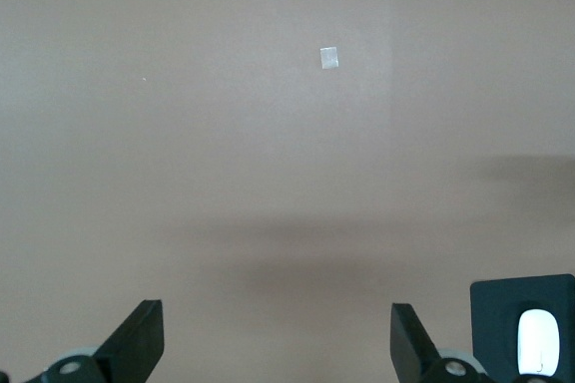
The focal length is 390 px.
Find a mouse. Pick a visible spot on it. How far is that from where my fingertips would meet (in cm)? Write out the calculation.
Where the fingertips would meet: at (278, 311), depth ≈ 16.4 cm
Mouse: at (537, 334), depth ≈ 57.8 cm
Ahead = object depth − fingertip depth = 57.8 − 16.4 = 41.4 cm
Right of the fingertips ≈ 36.5 cm
Down from the fingertips ≈ 19.4 cm
Distance = √(ahead² + right² + down²) = √(41.4² + 36.5² + 19.4²) = 58.5 cm
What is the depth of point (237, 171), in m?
0.585
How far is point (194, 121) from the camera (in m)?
0.580
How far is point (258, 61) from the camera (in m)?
0.569
